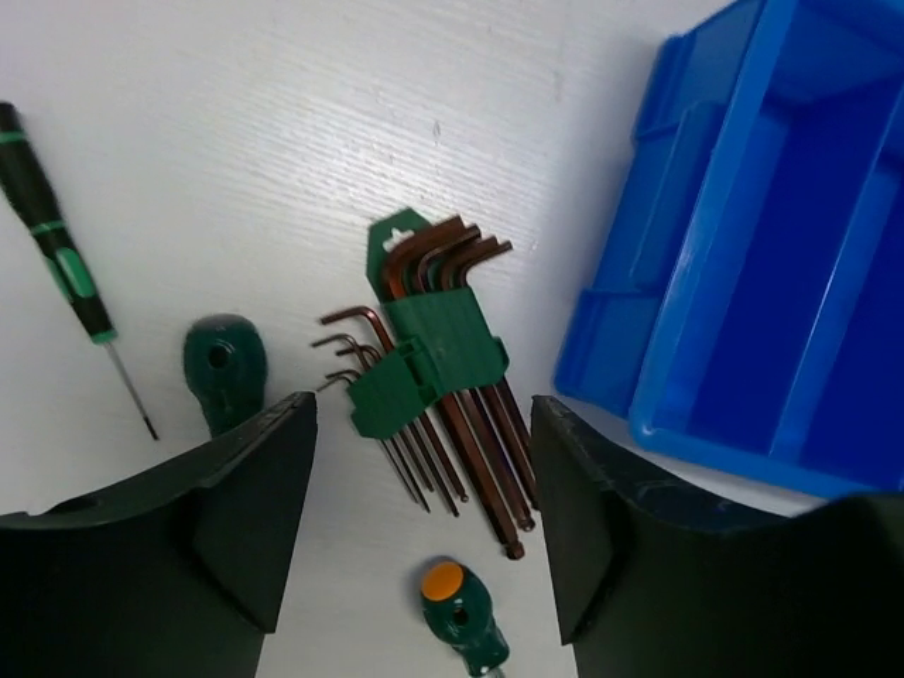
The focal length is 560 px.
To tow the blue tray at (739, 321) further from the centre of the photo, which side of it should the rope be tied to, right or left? right
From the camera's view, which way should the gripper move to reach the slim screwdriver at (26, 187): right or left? left
